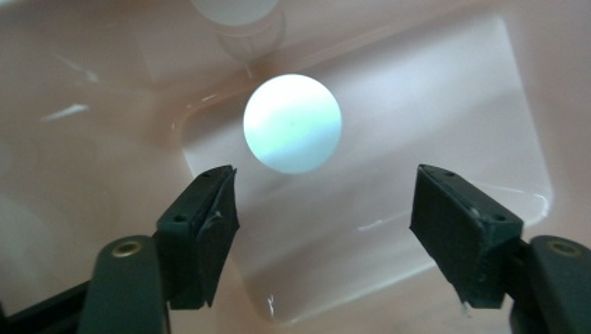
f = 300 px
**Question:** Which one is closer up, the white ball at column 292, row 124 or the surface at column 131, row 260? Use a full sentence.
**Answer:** When the white ball at column 292, row 124 and the surface at column 131, row 260 are compared by distance to the camera, the closer is the surface at column 131, row 260.

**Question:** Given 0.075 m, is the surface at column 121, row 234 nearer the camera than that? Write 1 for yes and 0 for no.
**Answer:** 0

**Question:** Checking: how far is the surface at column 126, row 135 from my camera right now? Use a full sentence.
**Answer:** The camera is separated from the surface at column 126, row 135 by 170 mm.

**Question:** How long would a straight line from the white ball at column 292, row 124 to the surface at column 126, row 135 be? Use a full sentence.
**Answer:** The actual distance between the white ball at column 292, row 124 and the surface at column 126, row 135 is close to 105 mm.

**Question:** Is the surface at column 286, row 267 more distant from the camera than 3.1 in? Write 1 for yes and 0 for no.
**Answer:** 1

